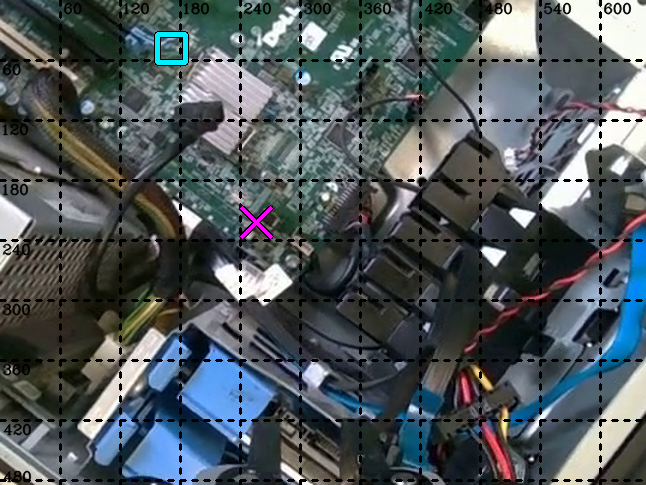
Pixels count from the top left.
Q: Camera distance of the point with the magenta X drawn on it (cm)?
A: approximately 33.5 centimetres
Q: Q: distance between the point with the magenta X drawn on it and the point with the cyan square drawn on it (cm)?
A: approximately 11.1 centimetres
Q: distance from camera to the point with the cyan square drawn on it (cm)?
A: approximately 33.6 centimetres
